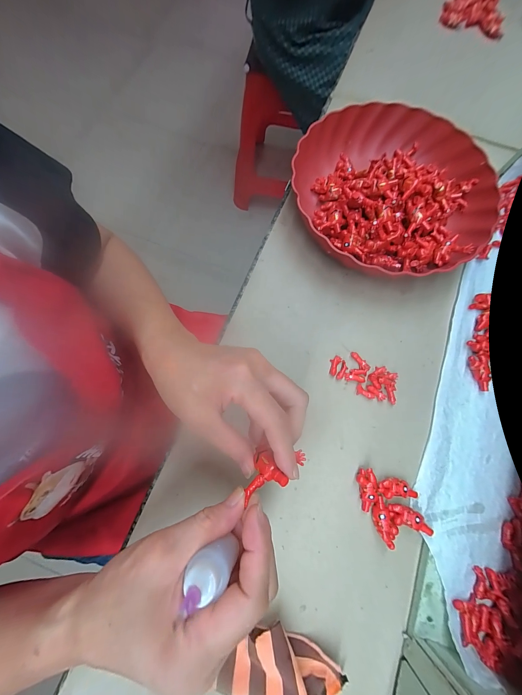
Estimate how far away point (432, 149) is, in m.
0.30
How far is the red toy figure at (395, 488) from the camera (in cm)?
26.7
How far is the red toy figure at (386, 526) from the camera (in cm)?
25.9
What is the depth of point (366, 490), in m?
0.26
